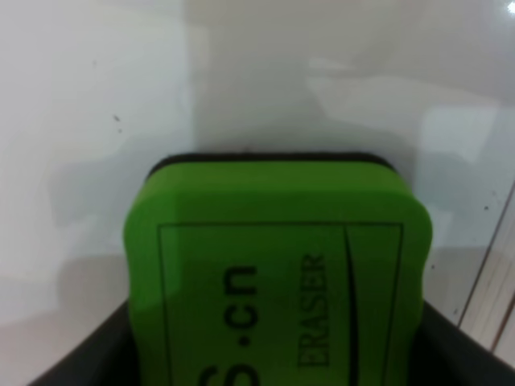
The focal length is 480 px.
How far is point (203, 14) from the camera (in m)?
0.09
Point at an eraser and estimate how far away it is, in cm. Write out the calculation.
Pixel: (278, 266)
Edges: (129, 270), (422, 270)
Span in the image = 422 - 129 = 293 px
Real span ≈ 5.5 cm
Distance = focal length · real span / span in the image = 480 · 5.5 / 293 = 9.0 cm
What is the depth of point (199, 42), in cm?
9.4
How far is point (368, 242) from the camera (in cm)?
8.9
